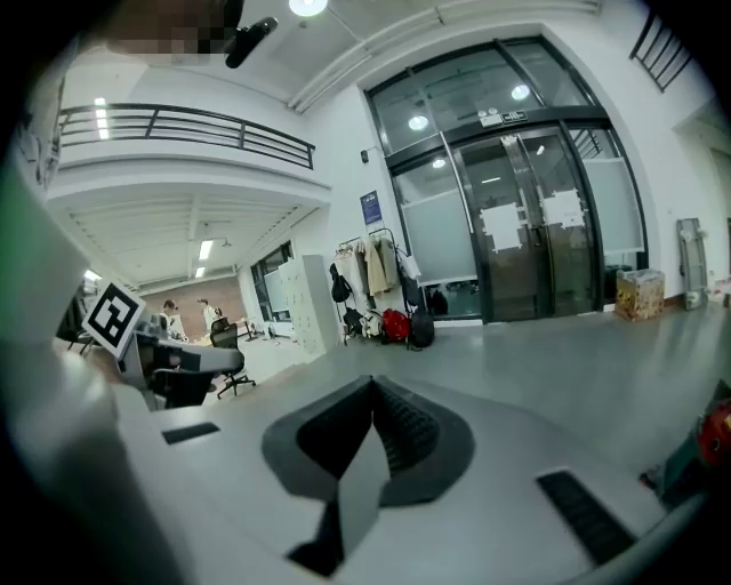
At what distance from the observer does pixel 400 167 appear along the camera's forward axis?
2314 mm

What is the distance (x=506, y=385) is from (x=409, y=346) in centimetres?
120.5

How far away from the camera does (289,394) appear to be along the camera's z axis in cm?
154.9

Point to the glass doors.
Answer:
(537, 229)

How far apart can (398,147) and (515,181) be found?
1.820m

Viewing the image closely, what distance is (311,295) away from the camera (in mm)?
2857

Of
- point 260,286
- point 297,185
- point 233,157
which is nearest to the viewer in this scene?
point 233,157

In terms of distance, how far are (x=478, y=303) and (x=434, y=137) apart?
2.448 m

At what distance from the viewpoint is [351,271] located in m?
2.286

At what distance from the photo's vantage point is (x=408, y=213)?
2.481 m

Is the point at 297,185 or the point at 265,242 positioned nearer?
the point at 297,185

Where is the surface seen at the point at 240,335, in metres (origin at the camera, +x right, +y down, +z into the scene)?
(-5.222, 1.834, 5.739)

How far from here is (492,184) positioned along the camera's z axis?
5.737ft

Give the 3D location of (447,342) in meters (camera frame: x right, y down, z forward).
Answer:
(0.931, 0.657, 1.984)

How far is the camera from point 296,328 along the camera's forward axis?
3.298m

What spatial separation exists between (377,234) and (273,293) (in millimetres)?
4555

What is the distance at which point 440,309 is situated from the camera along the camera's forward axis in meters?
2.556

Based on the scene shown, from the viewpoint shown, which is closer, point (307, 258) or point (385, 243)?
point (385, 243)
